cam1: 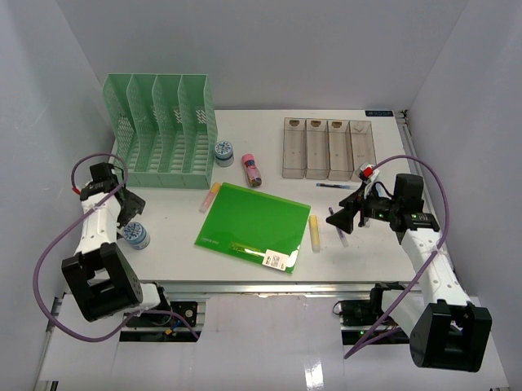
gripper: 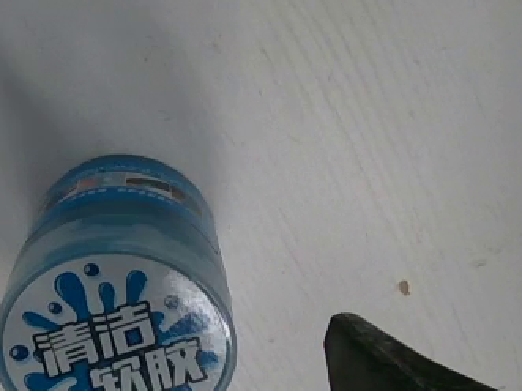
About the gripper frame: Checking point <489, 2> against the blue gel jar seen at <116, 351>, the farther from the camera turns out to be point <489, 2>.
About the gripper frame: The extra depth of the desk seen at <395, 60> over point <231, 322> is 50 mm.
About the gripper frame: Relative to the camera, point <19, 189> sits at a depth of 206 mm.
